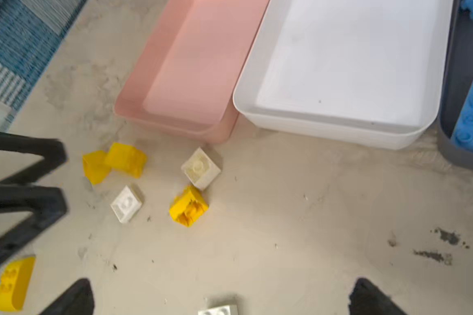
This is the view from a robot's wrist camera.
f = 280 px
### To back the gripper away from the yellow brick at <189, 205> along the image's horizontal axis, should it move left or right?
Right

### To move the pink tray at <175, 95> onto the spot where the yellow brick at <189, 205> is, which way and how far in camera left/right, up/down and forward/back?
Right by 3.4 cm; down by 12.8 cm; back by 11.8 cm

